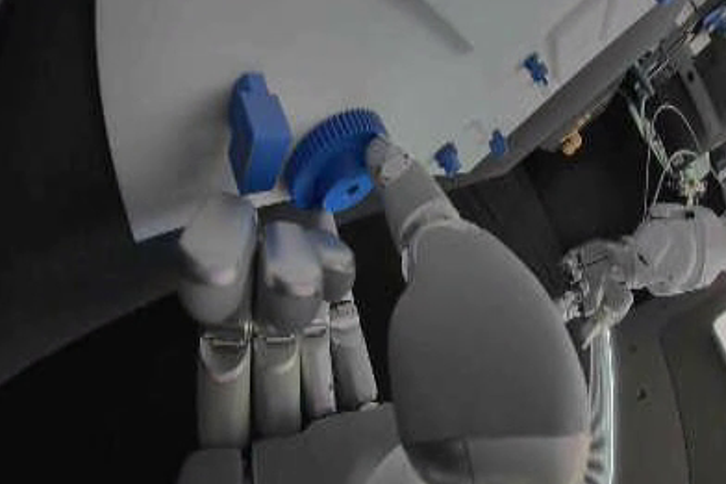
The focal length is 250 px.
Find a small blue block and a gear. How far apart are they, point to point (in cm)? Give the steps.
Small blue block: at (258, 127), depth ≈ 6.0 cm
Gear: at (332, 156), depth ≈ 11.3 cm
Difference across the image ≈ 1.5 cm
Depth difference = 11.3 - 6.0 = 5.3 cm
Distance = √(difference across the image² + depth difference²) = √(1.5² + 5.3²) = 5.5 cm
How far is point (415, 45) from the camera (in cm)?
9.4
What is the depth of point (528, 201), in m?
1.906
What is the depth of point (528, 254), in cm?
155.1
